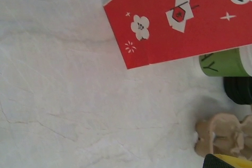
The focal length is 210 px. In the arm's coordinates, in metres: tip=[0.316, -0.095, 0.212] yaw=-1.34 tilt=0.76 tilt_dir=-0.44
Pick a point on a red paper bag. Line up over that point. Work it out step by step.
Red paper bag: pixel (197, 5)
Where the gripper would land: (20, 130)
Error right in the picture: about 0.135 m
Error up in the picture: about 0.127 m
Picture right, in the arm's axes = (cos(yaw), sin(yaw)) = (cos(-1.34), sin(-1.34)) = (0.229, -0.973)
Picture up, in the arm's axes = (-sin(yaw), cos(yaw)) = (0.973, 0.229)
Move = error right * picture right + error up * picture up = 0.135 * (0.229, -0.973) + 0.127 * (0.973, 0.229) = (0.154, -0.102) m
New position = tip + move = (0.316, -0.095) + (0.154, -0.102) = (0.470, -0.197) m
Distance to move = sqrt(0.154^2 + (-0.102)^2) = 0.185 m
Lined up before moving (within 0.02 m)? 0.185 >= 0.02, so no
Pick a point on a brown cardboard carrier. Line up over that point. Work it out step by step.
Brown cardboard carrier: pixel (231, 136)
Where the gripper would land: (20, 130)
Error right in the picture: about 0.402 m
Error up in the picture: about -0.032 m
Picture right, in the arm's axes = (cos(yaw), sin(yaw)) = (cos(-1.34), sin(-1.34)) = (0.229, -0.973)
Picture up, in the arm's axes = (-sin(yaw), cos(yaw)) = (0.973, 0.229)
Move = error right * picture right + error up * picture up = 0.402 * (0.229, -0.973) + (-0.032) * (0.973, 0.229) = (0.061, -0.398) m
New position = tip + move = (0.316, -0.095) + (0.061, -0.398) = (0.377, -0.493) m
Distance to move = sqrt(0.061^2 + (-0.398)^2) = 0.403 m
Lined up before moving (within 0.02 m)? 0.403 >= 0.02, so no
